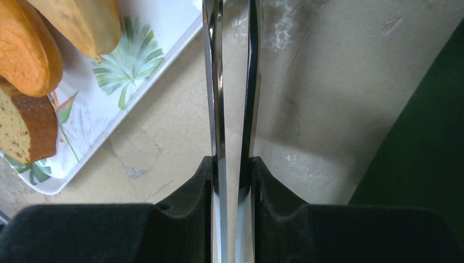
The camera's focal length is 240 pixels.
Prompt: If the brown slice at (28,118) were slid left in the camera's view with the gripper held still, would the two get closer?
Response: No.

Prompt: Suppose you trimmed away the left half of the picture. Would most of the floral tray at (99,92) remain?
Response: No.

